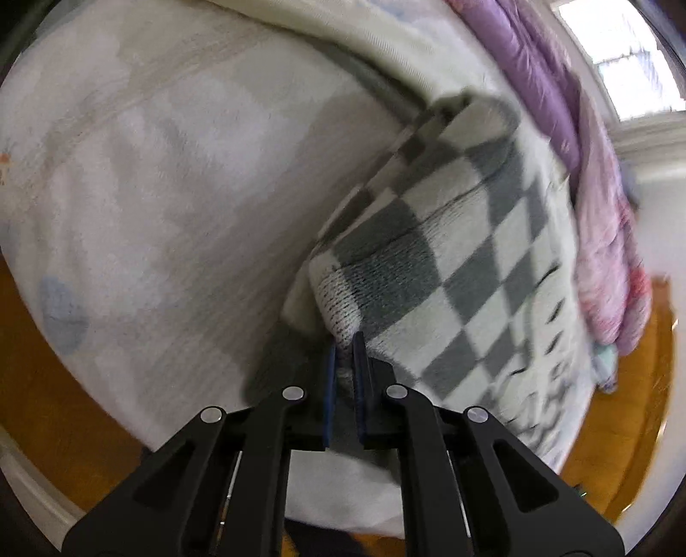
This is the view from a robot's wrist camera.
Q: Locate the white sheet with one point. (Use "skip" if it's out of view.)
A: column 172, row 172
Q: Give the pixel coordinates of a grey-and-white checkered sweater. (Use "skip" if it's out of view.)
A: column 463, row 240
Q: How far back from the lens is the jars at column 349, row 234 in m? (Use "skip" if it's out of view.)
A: skip
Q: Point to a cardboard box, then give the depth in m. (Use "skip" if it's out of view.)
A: skip
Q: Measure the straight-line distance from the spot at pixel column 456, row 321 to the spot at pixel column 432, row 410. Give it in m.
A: 0.116 m
